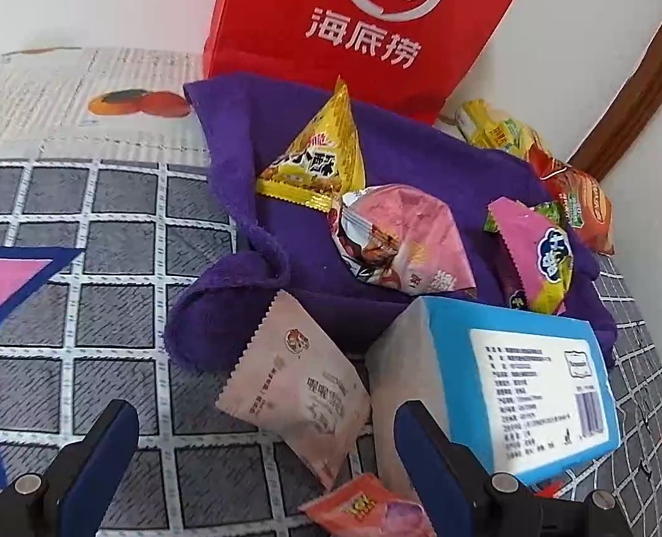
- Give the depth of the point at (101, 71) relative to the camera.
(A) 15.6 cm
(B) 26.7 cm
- B
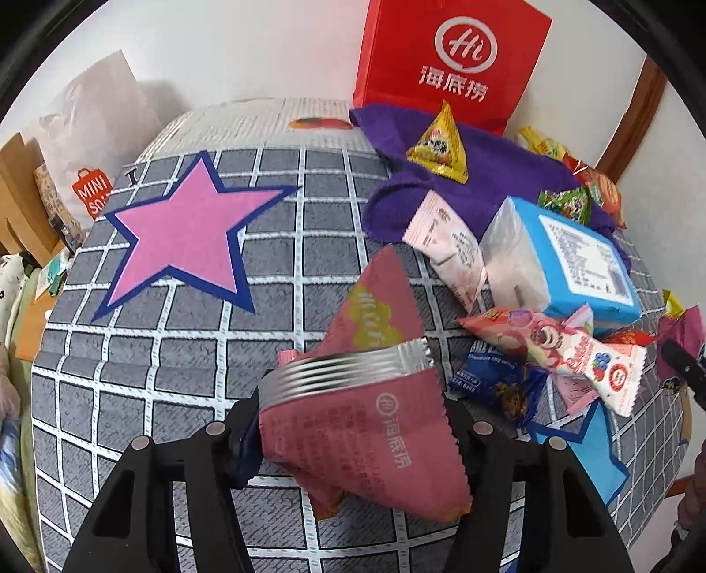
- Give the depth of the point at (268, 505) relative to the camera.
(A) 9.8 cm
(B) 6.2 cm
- A
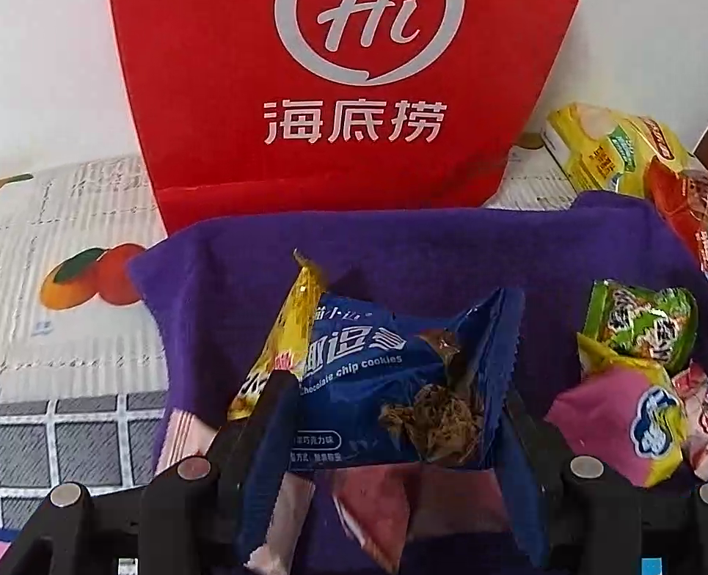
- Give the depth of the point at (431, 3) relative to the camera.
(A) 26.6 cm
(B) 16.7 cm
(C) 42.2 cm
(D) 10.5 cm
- B
